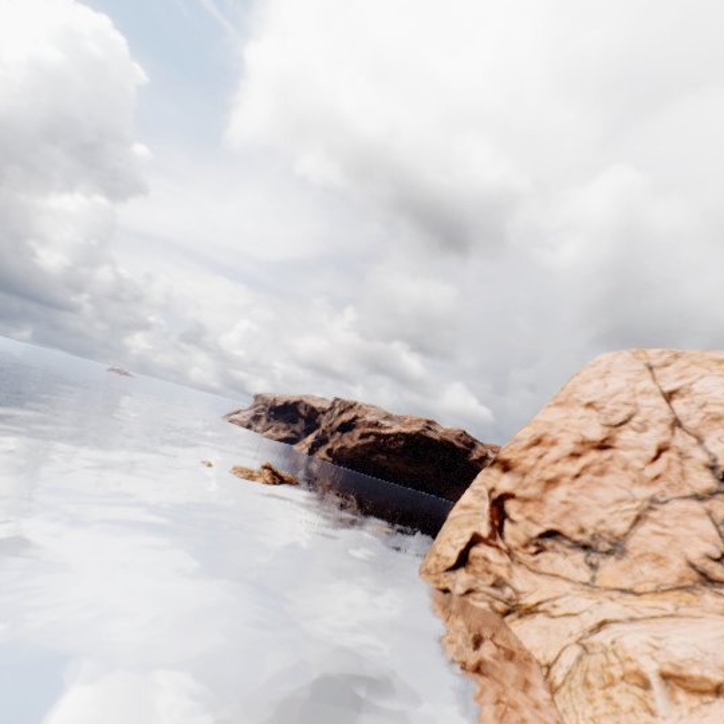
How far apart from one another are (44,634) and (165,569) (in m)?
8.03

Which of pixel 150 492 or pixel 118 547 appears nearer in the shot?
pixel 118 547

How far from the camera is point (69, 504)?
30.4 m

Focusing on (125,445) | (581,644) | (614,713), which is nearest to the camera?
(614,713)

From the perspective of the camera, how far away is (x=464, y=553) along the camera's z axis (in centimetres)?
3469

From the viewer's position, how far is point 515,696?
20559 mm

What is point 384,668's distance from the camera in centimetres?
2003

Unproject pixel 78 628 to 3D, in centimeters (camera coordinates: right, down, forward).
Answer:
(-1083, 1026, 1753)

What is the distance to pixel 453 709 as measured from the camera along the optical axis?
1825 centimetres

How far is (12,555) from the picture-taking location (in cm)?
2175

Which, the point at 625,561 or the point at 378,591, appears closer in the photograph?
the point at 378,591

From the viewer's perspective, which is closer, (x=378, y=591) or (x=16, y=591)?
(x=16, y=591)

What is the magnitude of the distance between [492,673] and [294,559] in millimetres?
14762

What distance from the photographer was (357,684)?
60.1 feet

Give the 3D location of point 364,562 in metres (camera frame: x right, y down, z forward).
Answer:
(0.31, 15.99, 34.65)

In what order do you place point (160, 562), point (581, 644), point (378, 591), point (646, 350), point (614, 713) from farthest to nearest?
point (646, 350) > point (378, 591) > point (160, 562) > point (581, 644) > point (614, 713)

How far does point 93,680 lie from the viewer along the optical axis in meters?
15.0

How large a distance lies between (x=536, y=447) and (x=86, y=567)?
3881cm

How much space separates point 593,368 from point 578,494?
1624cm

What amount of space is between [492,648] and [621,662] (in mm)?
8162

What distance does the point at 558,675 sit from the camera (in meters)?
22.3

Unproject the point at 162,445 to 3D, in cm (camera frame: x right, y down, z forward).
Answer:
(-2783, 1188, 6285)

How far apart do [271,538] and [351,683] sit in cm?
1763
